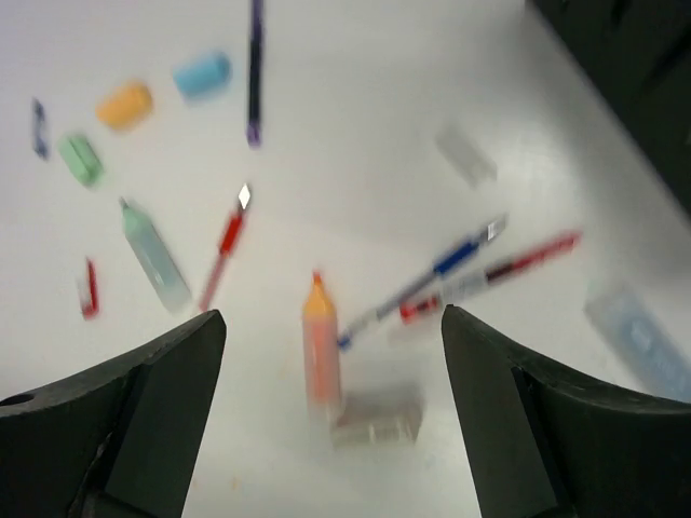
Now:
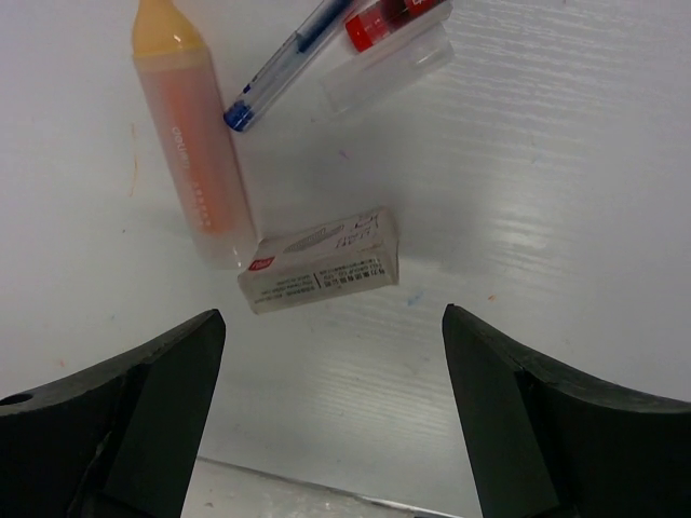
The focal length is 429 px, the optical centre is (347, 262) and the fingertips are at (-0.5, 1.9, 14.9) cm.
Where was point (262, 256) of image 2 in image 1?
[344, 414]
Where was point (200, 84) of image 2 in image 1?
[329, 328]
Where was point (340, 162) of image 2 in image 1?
[392, 373]
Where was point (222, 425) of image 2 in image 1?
out of view
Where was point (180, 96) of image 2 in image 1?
[319, 332]
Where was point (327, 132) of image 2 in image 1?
[386, 357]
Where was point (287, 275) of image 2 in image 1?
[355, 429]
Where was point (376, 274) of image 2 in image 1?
[404, 436]
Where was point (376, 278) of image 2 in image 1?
[404, 439]
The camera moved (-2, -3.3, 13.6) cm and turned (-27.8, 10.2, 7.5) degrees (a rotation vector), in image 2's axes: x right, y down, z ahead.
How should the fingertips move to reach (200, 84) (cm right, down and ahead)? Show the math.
Match in image 1: (329, 328)
Lens distortion: small
Corrected for the turn = (329, 328) rotated by (27.8, -10.2, -7.5) degrees = (242, 120)
Parallax in x = 242 − 200 = 42 px
Pixels from centre = 242 − 347 = -105 px
Depth = (focal length × move right − pixels from centre × move ahead) / parallax = (429 × (-2) − (-105) × 13.6) / 42 = (-858 − (-1428)) / 42 = 570 / 42 = 13.6 cm
Right of the camera = (x − centre x) × depth / focal length = (200 − 347) × 13.6 / 429 = -4.7 cm
Down from the camera = (y − centre y) × depth / focal length = (84 − 262) × 13.6 / 429 = -5.6 cm
From the fingertips = (right, down, depth) − fingertips = (-4.7, -5.6, 13.6) − (-0.5, 1.9, 14.9) = (-4.2, -7.5, -1.3) cm
Is that point where the fingertips would close? no
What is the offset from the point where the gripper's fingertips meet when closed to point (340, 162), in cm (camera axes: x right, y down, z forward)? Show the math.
Match in image 1: (392, 373)
Lens distortion: small
Corrected for the turn = (392, 373) rotated by (27.8, -10.2, -7.5) degrees = (314, 159)
Parallax in x = 314 − 340 = -26 px
Pixels from centre = 314 − 347 = -33 px
Depth = (focal length × move right − pixels from centre × move ahead) / parallax = (429 × (-2) − (-33) × 13.6) / (-26) = (-858 − (-448.8)) / (-26) = -409.2 / (-26) = 15.7 cm
Right of the camera = (x − centre x) × depth / focal length = (340 − 347) × 15.7 / 429 = -0.3 cm
Down from the camera = (y − centre y) × depth / focal length = (162 − 262) × 15.7 / 429 = -3.7 cm
From the fingertips = (right, down, depth) − fingertips = (-0.3, -3.7, 15.7) − (-0.5, 1.9, 14.9) = (0.2, -5.6, 0.8) cm
Is that point where the fingertips would close? no
